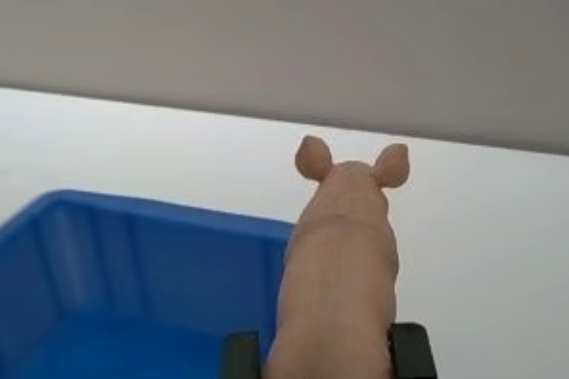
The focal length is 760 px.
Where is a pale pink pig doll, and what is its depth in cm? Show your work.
Position in the image: (336, 297)
Edges: (278, 317), (389, 325)
Size in the image = √((389 - 278)² + (325 - 317)²) = 111 px
Real size ≈ 2.3 cm
Distance from the camera = focal length · real size / size in the image = 760 · 2.3 / 111 = 15.7 cm
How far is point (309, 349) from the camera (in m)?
0.152
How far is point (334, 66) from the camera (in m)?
0.580
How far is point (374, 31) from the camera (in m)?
0.555
